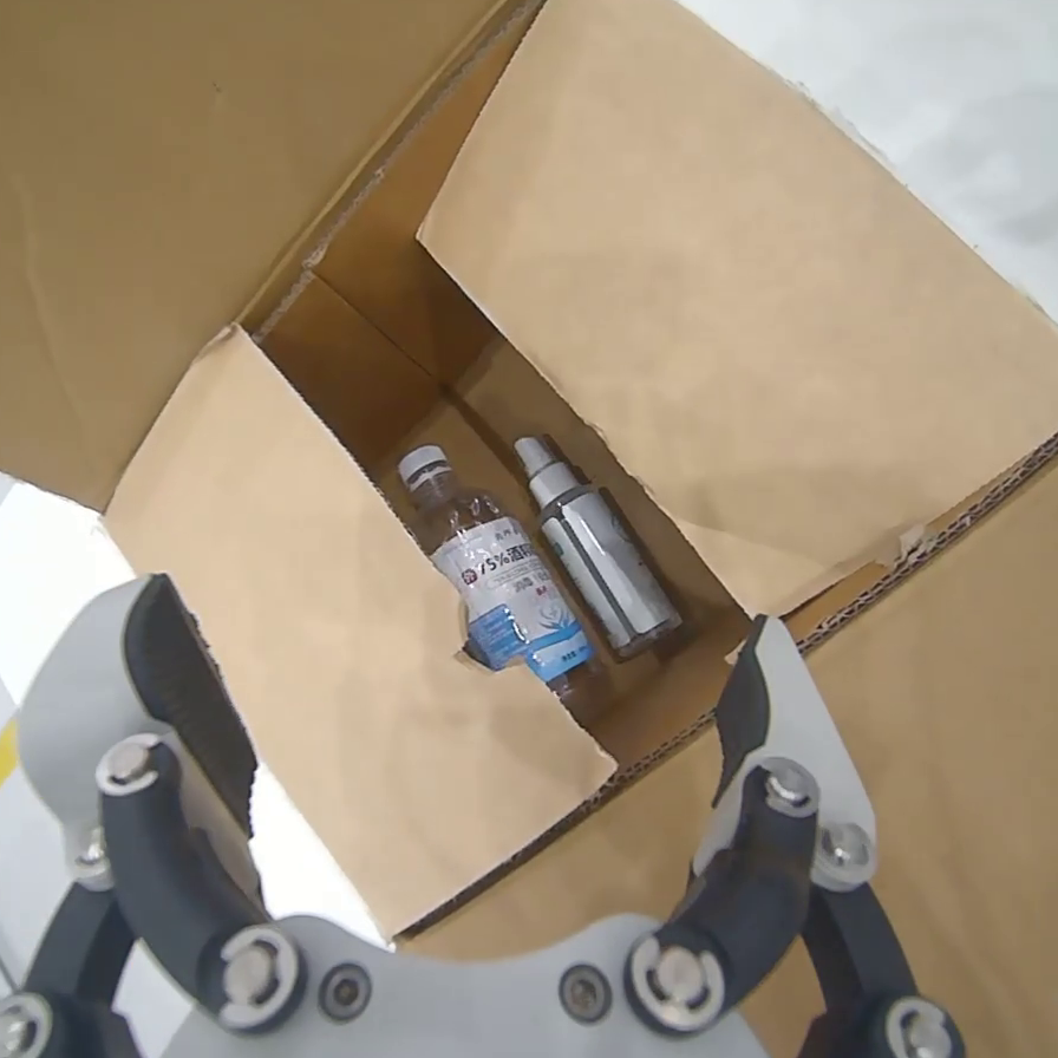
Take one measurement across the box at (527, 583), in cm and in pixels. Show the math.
Real size ≈ 30.3 cm
Edges: (314, 825), (889, 175)
Size in pixels = √((889 − 314)² + (825 − 175)²) = 868 px
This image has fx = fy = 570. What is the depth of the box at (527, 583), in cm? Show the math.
Distance = focal length × real size ÷ size in pixels = 570 × 30.3 ÷ 868 = 19.9 cm
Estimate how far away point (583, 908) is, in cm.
19.3
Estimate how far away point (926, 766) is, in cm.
15.6
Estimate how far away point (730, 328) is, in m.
0.192
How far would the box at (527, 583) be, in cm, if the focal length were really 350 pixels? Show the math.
Distance = focal length × real size ÷ size in pixels = 350 × 30.3 ÷ 868 = 12.2 cm
